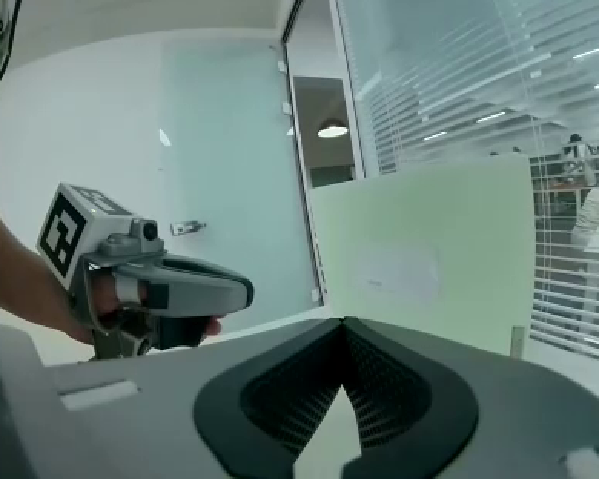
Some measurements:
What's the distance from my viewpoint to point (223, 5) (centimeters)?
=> 126.4
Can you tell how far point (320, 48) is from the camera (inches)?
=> 58.4
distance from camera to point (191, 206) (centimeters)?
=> 144.8
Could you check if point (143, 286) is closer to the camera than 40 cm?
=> Yes.
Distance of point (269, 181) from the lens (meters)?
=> 1.554
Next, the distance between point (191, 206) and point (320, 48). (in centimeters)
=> 154.5
